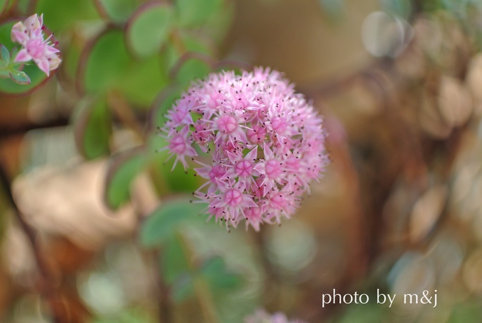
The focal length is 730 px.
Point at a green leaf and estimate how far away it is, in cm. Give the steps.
Position in the image: (93, 129)
Edge pixels: (90, 158), (97, 98)
Span in pixels = √((97 - 90)² + (158 - 98)²) = 60 px
Actual span ≈ 1.5 cm
Depth = focal length · actual span / span in pixels = 730 · 1.5 / 60 = 18.2 cm
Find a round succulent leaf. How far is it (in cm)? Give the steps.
Position in the image: (103, 62)
Edge pixels: (87, 91), (121, 31)
Span in pixels = √((121 - 87)² + (91 - 31)²) = 69 px
Actual span ≈ 1.7 cm
Depth = focal length · actual span / span in pixels = 730 · 1.7 / 69 = 18.0 cm
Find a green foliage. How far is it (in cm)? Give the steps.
Position in the image: (167, 221)
Edge pixels: (140, 241), (197, 203)
Span in pixels = √((197 - 140)² + (241 - 203)²) = 69 px
Actual span ≈ 1.6 cm
Depth = focal length · actual span / span in pixels = 730 · 1.6 / 69 = 16.9 cm
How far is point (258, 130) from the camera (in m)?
0.138
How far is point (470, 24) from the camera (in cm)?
23.0
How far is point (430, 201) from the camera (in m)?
0.238
